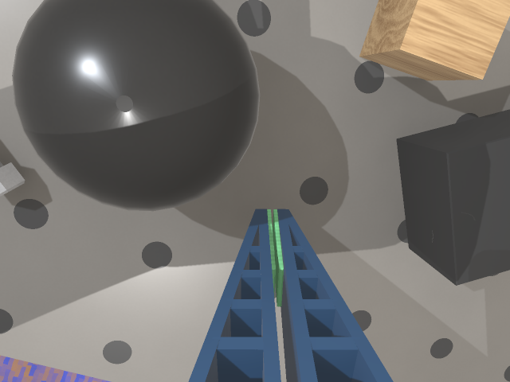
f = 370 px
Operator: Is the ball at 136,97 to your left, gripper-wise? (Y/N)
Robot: Y
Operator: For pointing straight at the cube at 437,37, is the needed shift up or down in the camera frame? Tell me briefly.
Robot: In the picture, up.
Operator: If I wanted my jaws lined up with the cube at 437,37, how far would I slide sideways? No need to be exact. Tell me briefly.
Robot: From here, 0.05m right.
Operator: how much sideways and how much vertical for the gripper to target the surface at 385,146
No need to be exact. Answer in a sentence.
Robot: You'd go 0.05m right and 0.02m up.
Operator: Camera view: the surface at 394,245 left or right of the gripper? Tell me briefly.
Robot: Right for the surface at 394,245.
